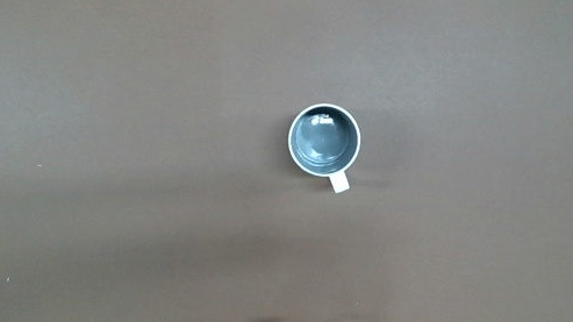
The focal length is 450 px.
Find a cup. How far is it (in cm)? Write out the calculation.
Pixel: (324, 133)
Opposite edges: (315, 174), (333, 105)
Size in pixels = √((333 − 315)² + (174 − 105)²) = 71 px
True size ≈ 9.0 cm
Depth = focal length × true size / size in pixels = 450 × 9.0 / 71 = 57.0 cm
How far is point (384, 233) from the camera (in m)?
0.621
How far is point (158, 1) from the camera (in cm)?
58.6
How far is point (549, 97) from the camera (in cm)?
59.5
